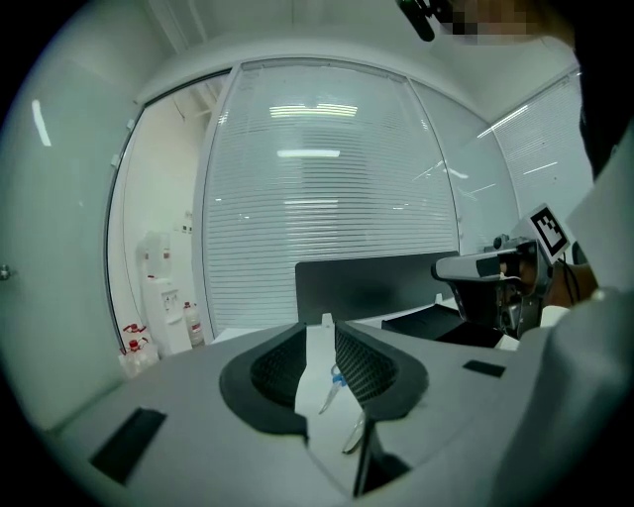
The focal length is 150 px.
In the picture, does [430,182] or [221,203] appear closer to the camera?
[221,203]

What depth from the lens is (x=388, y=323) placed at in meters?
0.375

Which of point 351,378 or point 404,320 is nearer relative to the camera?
point 351,378

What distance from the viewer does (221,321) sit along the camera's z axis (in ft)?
1.663

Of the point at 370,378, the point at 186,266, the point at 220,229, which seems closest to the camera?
the point at 370,378

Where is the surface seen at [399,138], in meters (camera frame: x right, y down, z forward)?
(0.429, -0.597, 0.629)

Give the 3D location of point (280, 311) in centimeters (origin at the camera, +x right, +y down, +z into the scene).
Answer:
(-14.5, 23.4, 53.3)

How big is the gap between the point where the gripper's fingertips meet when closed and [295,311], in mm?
472

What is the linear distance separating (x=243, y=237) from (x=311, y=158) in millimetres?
423

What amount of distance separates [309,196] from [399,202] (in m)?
0.402

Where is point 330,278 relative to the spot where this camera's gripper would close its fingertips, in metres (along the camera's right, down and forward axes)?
(0.032, 0.050, 0.415)

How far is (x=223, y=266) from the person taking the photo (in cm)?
51.6

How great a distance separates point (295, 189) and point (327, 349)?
22.25 inches

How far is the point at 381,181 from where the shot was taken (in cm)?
60.3

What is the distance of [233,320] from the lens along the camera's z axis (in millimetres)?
513

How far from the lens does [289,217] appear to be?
0.551 m

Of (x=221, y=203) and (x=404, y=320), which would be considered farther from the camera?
(x=221, y=203)

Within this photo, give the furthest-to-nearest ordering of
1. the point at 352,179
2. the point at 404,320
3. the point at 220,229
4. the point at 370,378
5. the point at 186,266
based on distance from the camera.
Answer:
1. the point at 186,266
2. the point at 352,179
3. the point at 220,229
4. the point at 404,320
5. the point at 370,378

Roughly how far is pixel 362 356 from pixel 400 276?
572 mm

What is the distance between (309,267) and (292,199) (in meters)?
0.269

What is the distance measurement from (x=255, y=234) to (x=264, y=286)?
0.656 feet

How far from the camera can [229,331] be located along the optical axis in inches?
18.94

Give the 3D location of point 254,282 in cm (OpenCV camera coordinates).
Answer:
(-24.3, 12.3, 52.7)

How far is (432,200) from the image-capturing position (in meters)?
0.631

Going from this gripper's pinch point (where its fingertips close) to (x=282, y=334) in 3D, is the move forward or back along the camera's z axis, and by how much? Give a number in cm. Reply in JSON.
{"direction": "back", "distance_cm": 2.3}

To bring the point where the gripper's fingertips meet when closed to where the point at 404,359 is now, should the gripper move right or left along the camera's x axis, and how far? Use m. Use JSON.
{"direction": "right", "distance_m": 0.031}

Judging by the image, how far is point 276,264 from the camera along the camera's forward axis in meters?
0.539
